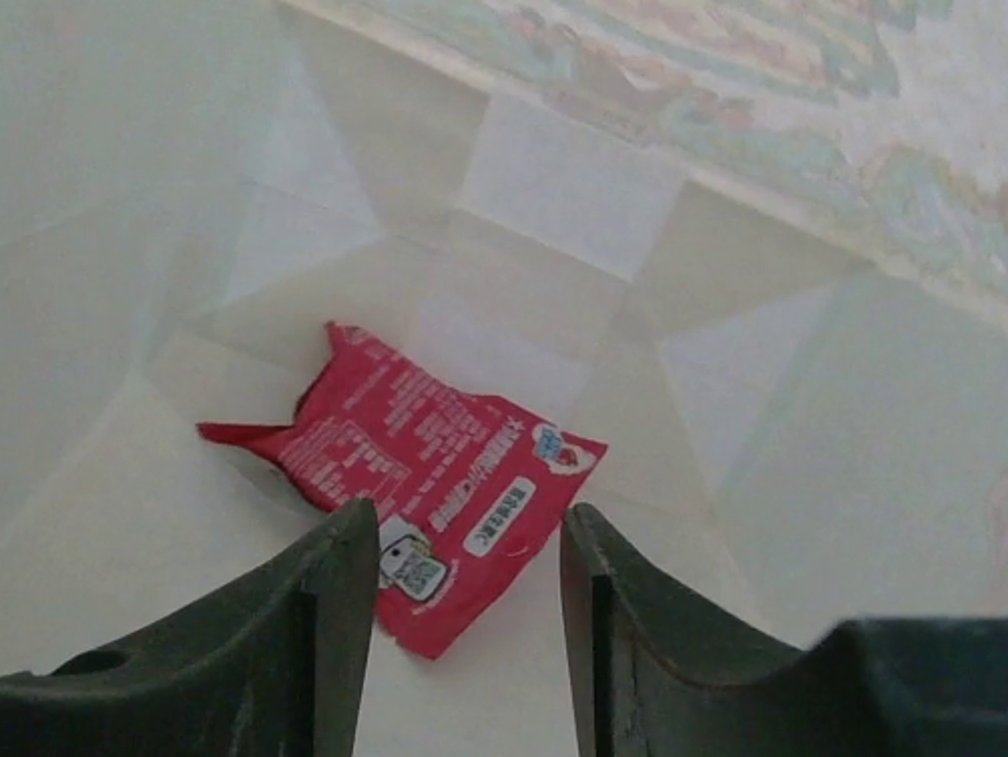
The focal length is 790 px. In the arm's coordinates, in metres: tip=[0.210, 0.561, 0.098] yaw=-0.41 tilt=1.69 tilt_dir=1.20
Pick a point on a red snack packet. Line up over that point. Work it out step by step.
Red snack packet: at (468, 476)
Going straight down, the gripper lands at: (366, 711)
Gap right in the picture ≈ 0.017 m
Gap up in the picture ≈ 0.066 m
Picture right, in the arm's axes = (cos(yaw), sin(yaw)) = (cos(-0.41), sin(-0.41)) = (0.917, -0.399)
Picture up, in the arm's axes = (-sin(yaw), cos(yaw)) = (0.399, 0.917)
Move = gap right × picture right + gap up × picture up = 0.017 × (0.917, -0.399) + 0.066 × (0.399, 0.917) = (0.042, 0.054) m
Goal = tip + move = (0.210, 0.561) + (0.042, 0.054) = (0.252, 0.615) m
Length of the move = √(0.042² + 0.054²) = 0.068 m
Lined up before moving (within 0.02 m)? 0.068 ≥ 0.02, so no
